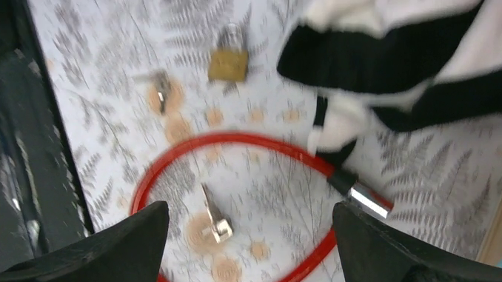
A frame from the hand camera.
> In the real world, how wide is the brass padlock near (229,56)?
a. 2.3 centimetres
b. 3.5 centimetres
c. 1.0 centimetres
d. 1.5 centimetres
b
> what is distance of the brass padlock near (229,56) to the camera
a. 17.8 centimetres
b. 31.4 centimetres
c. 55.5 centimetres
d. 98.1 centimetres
b
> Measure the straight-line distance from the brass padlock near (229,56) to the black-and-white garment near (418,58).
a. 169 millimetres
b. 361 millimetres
a
